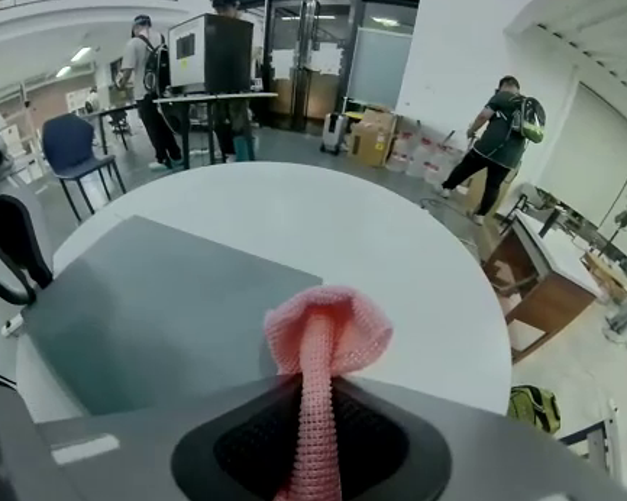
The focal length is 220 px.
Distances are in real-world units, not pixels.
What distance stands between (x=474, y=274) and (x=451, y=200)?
2927 millimetres

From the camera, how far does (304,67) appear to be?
134.43 inches

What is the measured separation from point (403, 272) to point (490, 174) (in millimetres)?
2633

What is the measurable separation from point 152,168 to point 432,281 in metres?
2.90

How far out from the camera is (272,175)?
0.35 metres

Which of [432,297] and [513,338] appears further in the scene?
[513,338]

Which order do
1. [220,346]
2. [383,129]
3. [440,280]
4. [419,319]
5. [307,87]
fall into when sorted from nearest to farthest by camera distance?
[220,346], [419,319], [440,280], [383,129], [307,87]

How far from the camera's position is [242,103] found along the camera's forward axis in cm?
154.1

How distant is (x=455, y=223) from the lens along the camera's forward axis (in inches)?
80.94

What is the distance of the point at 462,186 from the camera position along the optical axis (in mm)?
3168

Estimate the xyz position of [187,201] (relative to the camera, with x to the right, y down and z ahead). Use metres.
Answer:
(-0.160, -0.063, 0.256)

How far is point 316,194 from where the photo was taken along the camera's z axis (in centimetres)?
31.5

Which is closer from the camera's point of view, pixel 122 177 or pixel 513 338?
pixel 513 338

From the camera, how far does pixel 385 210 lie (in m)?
0.31

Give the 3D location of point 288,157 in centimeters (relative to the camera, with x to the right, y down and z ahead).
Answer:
(-32.7, -124.9, 280.6)

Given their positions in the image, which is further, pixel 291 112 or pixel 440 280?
pixel 291 112

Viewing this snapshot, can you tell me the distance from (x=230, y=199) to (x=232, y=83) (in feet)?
4.88

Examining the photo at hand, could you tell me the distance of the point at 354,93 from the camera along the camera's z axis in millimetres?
3420

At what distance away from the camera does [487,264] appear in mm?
1387

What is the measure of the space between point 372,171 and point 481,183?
1.75 meters

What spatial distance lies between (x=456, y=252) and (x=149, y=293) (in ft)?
1.11

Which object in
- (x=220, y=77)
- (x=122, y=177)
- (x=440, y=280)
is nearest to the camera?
(x=440, y=280)

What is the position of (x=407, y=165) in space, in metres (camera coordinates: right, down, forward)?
(1.360, -1.243, 2.949)
